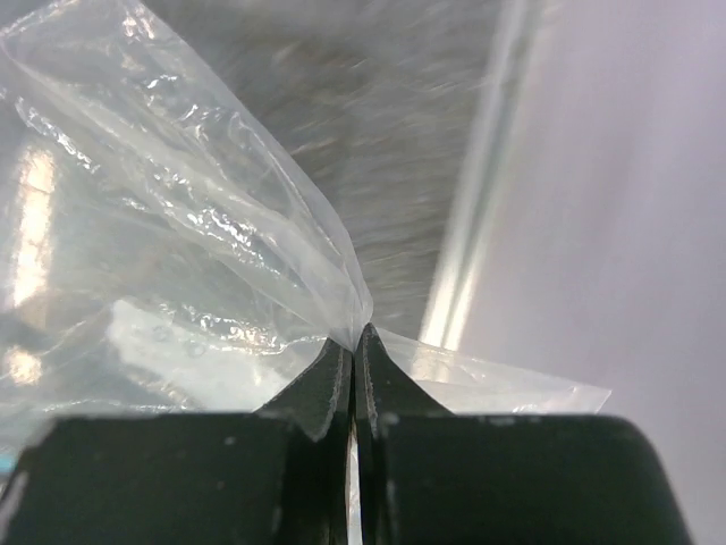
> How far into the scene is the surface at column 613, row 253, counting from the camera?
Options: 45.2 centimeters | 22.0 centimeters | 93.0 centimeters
22.0 centimeters
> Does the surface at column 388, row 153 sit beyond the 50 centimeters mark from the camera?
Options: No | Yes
No
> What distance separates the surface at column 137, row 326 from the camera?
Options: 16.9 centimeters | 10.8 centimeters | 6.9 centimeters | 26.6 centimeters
26.6 centimeters
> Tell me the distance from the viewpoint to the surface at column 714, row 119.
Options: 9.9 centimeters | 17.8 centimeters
17.8 centimeters
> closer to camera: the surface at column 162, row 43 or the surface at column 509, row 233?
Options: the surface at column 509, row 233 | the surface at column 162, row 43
the surface at column 162, row 43
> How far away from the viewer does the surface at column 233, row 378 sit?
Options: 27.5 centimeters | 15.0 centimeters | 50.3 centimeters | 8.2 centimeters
27.5 centimeters
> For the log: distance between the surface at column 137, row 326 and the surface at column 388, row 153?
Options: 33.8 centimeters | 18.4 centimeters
18.4 centimeters
